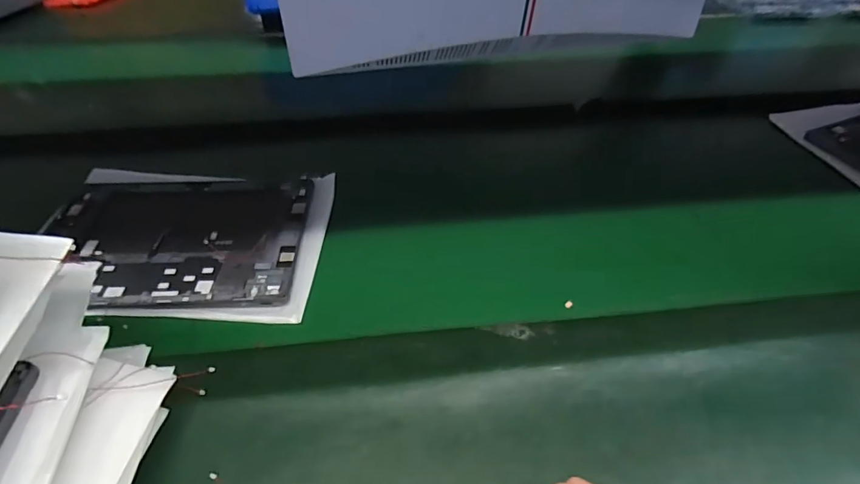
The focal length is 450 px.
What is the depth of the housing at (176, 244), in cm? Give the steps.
Edge pixels: (41, 230), (305, 225)
Physical size ≈ 26.6 cm
Apparent size = √((305 - 41)² + (230 - 225)²) = 264 px
Distance = focal length · physical size / apparent size = 450 · 26.6 / 264 = 45.3 cm
